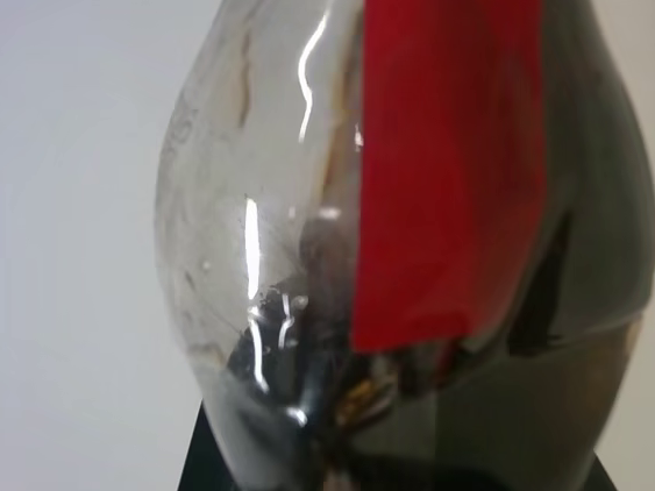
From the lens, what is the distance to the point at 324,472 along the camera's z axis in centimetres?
6.1

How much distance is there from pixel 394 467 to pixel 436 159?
0.105 metres

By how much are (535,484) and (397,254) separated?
8.4 centimetres

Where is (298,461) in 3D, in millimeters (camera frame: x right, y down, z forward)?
(-4, 30, 65)

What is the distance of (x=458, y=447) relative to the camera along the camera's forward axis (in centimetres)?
7.0

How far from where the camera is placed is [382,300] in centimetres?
13.9

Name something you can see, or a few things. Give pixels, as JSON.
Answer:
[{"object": "red label", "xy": [451, 147]}]

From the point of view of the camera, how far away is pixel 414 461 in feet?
0.230

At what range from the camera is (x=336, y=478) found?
6.1 centimetres

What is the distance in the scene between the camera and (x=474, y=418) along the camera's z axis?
75 mm

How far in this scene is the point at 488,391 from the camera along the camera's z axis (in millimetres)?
87

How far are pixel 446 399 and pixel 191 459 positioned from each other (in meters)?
0.041

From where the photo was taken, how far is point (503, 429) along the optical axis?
77 millimetres

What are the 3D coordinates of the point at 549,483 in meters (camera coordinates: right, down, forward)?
(0.034, 0.036, 0.071)
